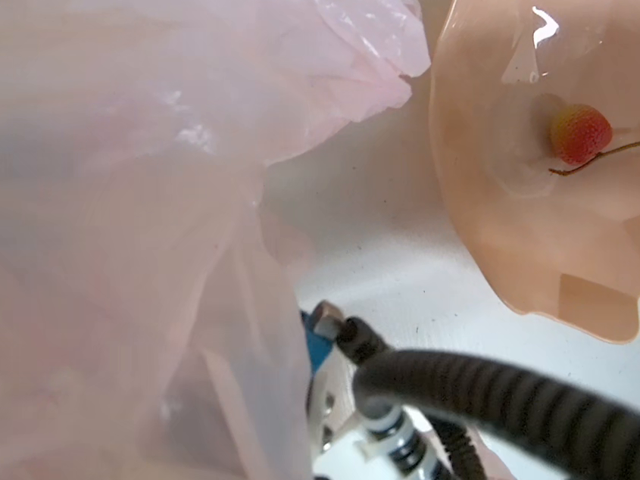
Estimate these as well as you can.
How far are pixel (421, 151) and pixel (609, 147) from each other?
A) 10.8 cm
B) 15.8 cm
Answer: B
Let me know the depth of pixel (414, 316).
A) 33.8 cm
B) 53.9 cm
C) 21.3 cm
Answer: A
From this vantage point, how far off is pixel (449, 146)?
A) 23.1 cm
B) 15.7 cm
C) 50.3 cm
D) 34.1 cm
Answer: D
Out of pixel (360, 219) and pixel (609, 147), which one is the farther away?
A) pixel (360, 219)
B) pixel (609, 147)
Answer: B
distance from camera to pixel (421, 151)?
A) 34.0 cm
B) 22.2 cm
Answer: A
Pixel (466, 286) is less than 30 cm from camera, true?
A) Yes
B) No
Answer: B
Pixel (566, 10) and pixel (466, 286): distance?
A) 42.3 cm
B) 19.8 cm
C) 9.3 cm
D) 4.3 cm
Answer: B
Depth to pixel (566, 10), please.
A) 20.6 cm
B) 11.7 cm
C) 36.1 cm
Answer: C
